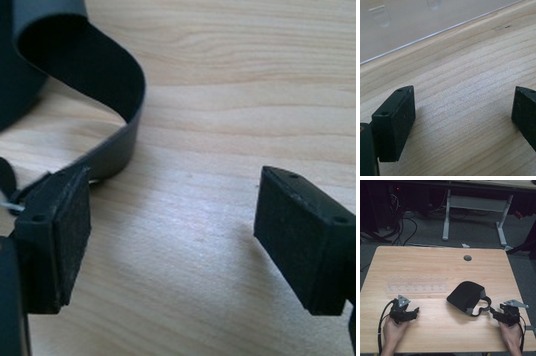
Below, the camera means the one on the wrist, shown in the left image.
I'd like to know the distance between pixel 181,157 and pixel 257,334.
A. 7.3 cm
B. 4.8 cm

A

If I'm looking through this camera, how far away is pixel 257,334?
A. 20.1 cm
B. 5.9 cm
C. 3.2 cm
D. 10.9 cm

D

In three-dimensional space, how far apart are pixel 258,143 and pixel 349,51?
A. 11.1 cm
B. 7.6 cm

B

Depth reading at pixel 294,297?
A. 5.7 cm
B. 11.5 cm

B

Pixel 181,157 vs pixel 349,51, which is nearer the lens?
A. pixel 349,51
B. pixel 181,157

B

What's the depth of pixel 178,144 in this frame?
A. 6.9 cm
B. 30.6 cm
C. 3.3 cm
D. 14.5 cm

D

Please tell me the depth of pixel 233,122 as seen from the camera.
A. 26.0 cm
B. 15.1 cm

B

